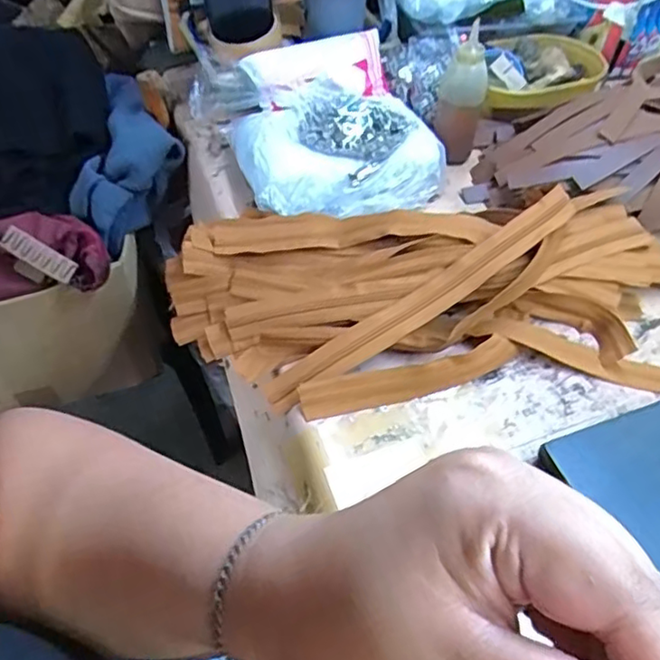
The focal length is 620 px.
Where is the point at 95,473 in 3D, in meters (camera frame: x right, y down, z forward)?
(-0.097, 0.059, 0.257)

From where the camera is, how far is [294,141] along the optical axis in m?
0.657

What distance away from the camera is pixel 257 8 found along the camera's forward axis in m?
0.748

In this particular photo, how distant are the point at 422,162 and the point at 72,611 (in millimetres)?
542

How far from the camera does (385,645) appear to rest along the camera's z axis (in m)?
0.158

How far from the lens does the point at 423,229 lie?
54.5cm

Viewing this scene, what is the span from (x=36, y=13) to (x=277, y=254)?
2.127ft

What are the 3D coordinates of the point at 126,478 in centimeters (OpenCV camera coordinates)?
(-8.2, 6.0, 25.0)

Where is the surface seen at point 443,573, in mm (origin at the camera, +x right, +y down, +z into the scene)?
(29, 62, 159)

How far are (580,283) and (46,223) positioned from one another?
59.9 cm

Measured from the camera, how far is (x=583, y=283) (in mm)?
563

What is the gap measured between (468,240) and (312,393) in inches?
7.67

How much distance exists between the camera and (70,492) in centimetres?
24.9

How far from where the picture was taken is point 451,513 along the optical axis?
164 mm

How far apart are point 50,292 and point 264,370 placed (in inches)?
12.61

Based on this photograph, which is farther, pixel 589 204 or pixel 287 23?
pixel 287 23

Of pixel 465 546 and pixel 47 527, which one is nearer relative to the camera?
pixel 465 546

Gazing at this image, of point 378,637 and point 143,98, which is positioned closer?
point 378,637

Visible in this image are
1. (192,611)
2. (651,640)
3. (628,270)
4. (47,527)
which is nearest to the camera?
(651,640)

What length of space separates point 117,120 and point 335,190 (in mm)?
330

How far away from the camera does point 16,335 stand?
725 millimetres

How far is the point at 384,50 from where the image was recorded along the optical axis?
0.786 meters

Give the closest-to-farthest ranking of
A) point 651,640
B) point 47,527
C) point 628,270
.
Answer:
1. point 651,640
2. point 47,527
3. point 628,270
